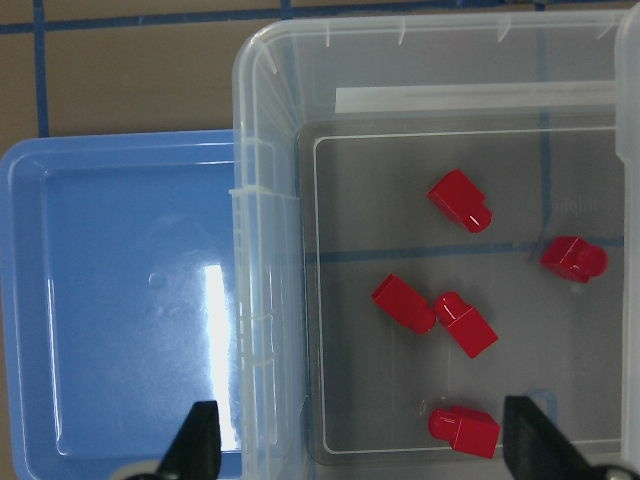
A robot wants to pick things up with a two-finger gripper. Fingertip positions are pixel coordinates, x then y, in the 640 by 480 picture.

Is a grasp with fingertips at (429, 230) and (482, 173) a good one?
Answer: Yes

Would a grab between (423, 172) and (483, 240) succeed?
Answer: Yes

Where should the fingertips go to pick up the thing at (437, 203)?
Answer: [[434, 224], [479, 182]]

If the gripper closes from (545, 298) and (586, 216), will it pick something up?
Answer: Yes

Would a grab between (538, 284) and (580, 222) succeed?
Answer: Yes

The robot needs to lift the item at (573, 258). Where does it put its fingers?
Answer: [[551, 284], [582, 231]]

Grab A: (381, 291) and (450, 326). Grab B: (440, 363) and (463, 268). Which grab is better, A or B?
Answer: B

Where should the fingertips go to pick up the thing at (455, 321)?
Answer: [[416, 341], [444, 274]]

